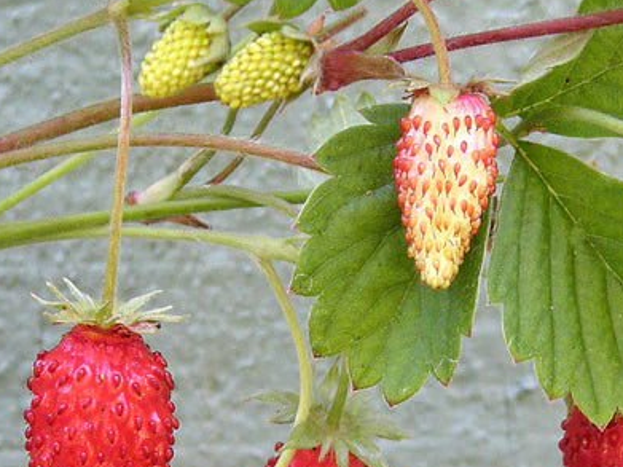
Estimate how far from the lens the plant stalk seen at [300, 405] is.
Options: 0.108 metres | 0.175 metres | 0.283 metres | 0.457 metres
0.175 metres
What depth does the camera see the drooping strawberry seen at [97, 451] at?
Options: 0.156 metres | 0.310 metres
0.156 metres
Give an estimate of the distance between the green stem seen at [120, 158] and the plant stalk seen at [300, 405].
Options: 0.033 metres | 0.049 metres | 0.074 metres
0.033 metres
